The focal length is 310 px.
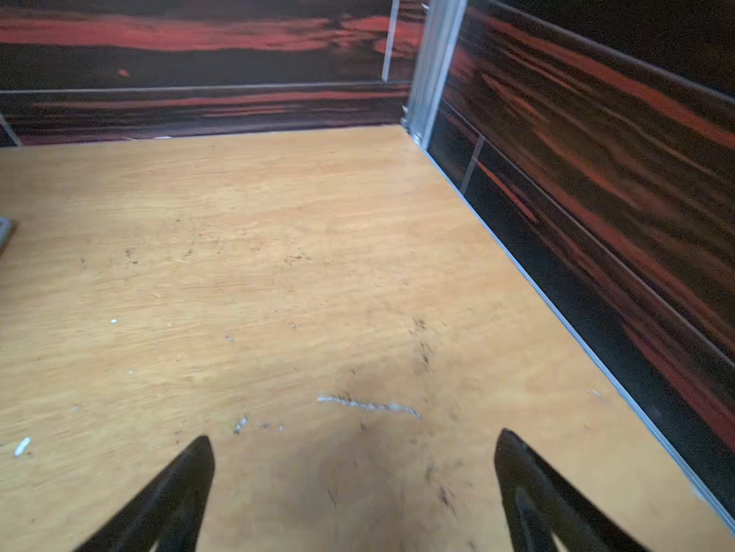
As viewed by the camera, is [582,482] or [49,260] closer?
[582,482]

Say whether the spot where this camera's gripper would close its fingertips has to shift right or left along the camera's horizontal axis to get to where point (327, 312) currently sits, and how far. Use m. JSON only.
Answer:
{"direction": "left", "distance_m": 0.024}

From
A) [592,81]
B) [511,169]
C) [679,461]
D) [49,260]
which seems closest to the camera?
[49,260]

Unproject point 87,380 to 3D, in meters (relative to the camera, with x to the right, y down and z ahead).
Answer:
(-0.172, 0.059, 0.174)

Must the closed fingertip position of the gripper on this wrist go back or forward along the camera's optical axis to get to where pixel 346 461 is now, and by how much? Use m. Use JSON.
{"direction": "forward", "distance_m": 0.081}

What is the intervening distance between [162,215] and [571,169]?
1.267 feet

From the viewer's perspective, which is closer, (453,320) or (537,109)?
(453,320)

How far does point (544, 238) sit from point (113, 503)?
390mm

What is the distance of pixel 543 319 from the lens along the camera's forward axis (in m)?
0.280

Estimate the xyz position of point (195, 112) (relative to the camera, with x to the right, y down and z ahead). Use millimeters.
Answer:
(-221, -195, 376)

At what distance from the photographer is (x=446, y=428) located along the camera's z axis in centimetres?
19.9

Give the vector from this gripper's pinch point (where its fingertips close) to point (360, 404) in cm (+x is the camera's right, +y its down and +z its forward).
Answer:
(0.3, 2.6, 10.3)

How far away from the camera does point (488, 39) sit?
0.367 metres

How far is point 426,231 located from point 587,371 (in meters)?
0.173

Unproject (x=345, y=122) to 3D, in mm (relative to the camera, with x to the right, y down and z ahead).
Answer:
(-36, -216, 464)

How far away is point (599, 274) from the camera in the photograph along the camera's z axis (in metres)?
0.295

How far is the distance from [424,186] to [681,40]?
8.71 inches

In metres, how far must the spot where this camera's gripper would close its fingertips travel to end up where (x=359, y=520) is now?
0.093

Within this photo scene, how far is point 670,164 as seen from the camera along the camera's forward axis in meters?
0.242

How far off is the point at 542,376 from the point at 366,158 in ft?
1.009

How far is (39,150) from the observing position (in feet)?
1.033

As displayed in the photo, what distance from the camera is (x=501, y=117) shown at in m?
0.365

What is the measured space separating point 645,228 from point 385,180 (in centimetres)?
24.3

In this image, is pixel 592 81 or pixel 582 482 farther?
pixel 592 81

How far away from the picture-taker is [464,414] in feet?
0.682

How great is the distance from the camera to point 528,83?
0.331 metres

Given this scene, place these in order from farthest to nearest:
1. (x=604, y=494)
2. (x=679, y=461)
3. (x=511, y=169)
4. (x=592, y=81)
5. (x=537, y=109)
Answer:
(x=511, y=169) → (x=537, y=109) → (x=592, y=81) → (x=679, y=461) → (x=604, y=494)
